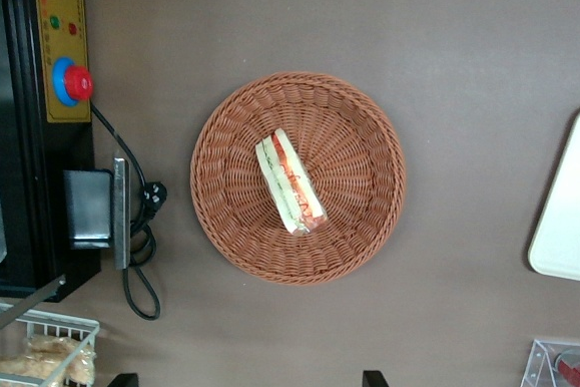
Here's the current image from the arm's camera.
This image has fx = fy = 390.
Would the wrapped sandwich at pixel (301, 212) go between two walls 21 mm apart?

No.

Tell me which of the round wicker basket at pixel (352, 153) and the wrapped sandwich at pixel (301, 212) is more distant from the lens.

round wicker basket

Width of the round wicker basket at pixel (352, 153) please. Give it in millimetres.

291

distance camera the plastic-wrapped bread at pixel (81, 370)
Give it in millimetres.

605

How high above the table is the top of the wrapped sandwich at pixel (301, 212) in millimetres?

129

